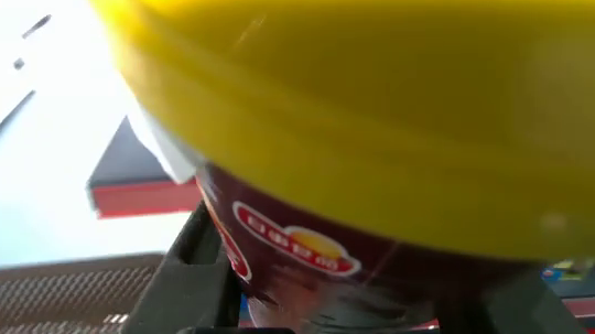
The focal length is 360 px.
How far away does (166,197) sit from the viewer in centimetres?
43.7

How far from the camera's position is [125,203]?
44.0 cm

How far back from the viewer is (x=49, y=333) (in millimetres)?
427

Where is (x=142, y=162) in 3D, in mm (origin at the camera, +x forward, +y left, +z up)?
(444, 191, 6)

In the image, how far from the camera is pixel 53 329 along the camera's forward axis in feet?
1.414

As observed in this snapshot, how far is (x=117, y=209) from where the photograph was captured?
0.443 metres

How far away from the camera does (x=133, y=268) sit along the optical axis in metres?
0.404

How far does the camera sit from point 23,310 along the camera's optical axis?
424 millimetres

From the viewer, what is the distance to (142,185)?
0.429 m

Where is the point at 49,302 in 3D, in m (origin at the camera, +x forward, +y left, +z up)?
(0.421, 0.295, -0.161)
